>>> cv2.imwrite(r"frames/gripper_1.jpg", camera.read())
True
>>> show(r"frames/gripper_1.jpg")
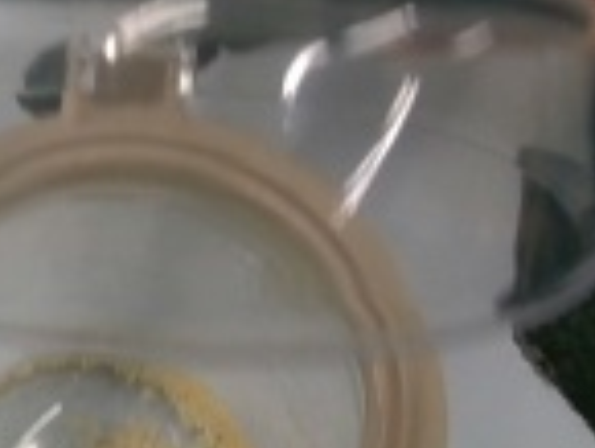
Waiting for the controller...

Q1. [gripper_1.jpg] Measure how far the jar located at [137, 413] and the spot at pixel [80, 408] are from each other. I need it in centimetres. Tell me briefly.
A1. Roughly 1.3 cm in a straight line.

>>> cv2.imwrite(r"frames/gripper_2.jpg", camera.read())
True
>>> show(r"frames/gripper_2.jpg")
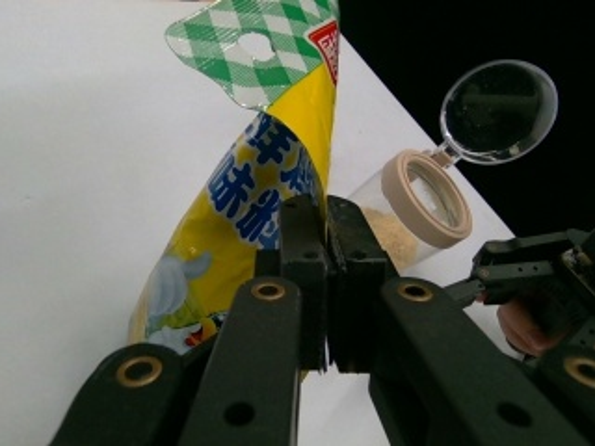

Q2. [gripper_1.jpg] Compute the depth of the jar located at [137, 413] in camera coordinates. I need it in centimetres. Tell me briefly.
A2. It's about 20.4 cm away.

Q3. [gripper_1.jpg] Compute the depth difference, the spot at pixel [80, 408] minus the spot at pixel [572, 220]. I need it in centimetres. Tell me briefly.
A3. 11.1 cm farther.

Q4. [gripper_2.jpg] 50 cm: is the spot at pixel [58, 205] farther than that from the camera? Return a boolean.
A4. False

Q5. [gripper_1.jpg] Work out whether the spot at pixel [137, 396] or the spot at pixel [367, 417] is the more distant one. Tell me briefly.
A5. The spot at pixel [137, 396] is the farther one.

